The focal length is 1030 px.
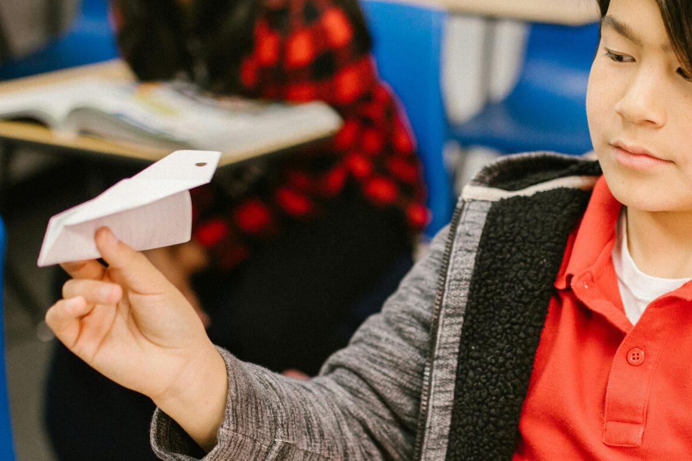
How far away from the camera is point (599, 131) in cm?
80

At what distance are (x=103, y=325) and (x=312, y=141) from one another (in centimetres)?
114

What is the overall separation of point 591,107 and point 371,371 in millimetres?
308

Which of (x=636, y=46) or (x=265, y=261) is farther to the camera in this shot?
(x=265, y=261)

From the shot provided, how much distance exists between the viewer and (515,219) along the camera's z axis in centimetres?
91

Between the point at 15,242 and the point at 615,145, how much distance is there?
3.01 meters

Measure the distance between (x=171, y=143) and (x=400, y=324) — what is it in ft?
2.91

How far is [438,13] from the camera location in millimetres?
2056

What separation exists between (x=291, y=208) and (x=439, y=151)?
34cm

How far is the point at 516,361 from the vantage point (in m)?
0.85

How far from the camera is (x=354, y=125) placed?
1.93 meters

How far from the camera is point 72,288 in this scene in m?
0.71

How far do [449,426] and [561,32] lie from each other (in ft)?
7.95

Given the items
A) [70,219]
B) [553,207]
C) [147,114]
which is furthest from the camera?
[147,114]

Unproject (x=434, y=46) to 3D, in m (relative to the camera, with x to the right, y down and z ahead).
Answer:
(0.18, -0.36, 2.06)

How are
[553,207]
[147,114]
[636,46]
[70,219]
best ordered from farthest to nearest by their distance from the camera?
[147,114] → [553,207] → [636,46] → [70,219]

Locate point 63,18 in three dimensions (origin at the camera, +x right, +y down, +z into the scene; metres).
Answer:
(-1.08, -0.81, 4.26)

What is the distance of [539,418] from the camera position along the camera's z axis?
865mm

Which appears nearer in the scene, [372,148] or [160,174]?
[160,174]

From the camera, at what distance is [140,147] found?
179 centimetres

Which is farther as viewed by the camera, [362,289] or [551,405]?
[362,289]

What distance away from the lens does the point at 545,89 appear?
9.93 ft

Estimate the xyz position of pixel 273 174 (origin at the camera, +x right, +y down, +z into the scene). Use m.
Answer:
(-0.13, -0.10, 1.98)
